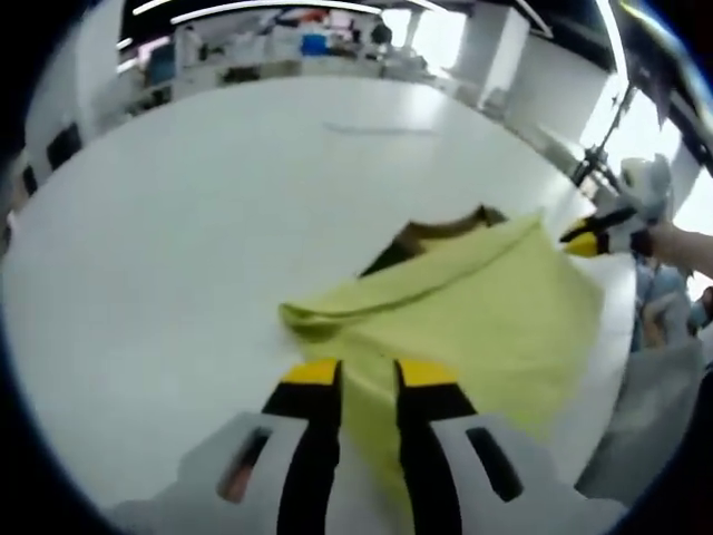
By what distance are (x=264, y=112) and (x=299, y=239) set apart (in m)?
0.37

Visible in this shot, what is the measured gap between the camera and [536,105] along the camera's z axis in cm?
285.4

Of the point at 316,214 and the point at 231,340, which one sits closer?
the point at 231,340

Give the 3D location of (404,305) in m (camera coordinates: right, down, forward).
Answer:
(0.027, 0.031, 0.163)

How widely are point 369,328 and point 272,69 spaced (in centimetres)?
439.5

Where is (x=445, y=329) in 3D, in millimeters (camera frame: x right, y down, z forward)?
(56, 48, 158)

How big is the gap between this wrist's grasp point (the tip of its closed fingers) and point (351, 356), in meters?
0.01

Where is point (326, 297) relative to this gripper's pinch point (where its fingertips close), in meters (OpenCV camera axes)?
(-0.022, -0.028, 0.026)

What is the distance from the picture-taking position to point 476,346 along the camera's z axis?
0.15 m

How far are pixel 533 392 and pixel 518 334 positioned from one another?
0.179ft

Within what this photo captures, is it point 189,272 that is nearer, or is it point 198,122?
point 189,272

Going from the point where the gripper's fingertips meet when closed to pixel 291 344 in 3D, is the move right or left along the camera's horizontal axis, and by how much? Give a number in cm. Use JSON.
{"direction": "left", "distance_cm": 4.5}

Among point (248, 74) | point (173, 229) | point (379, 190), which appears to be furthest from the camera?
point (248, 74)

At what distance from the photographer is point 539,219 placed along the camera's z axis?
290 mm

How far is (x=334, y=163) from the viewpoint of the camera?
0.28 metres

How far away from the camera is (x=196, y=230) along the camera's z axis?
0.18 meters

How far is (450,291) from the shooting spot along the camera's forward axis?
7.06 inches

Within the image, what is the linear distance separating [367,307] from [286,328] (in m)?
0.06

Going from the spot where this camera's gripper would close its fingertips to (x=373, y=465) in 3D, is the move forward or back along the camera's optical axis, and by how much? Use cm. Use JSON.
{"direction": "back", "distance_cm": 2.8}

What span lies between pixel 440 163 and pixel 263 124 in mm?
305

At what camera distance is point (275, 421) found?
60 mm

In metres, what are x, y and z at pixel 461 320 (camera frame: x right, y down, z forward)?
(0.072, 0.044, 0.165)

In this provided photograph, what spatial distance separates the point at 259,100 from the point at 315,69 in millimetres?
1780

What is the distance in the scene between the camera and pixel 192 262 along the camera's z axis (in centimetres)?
15.9

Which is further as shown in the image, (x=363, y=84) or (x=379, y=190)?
(x=363, y=84)

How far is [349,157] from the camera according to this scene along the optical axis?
0.29 metres

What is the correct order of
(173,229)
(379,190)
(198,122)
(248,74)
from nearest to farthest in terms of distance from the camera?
(173,229) < (379,190) < (198,122) < (248,74)
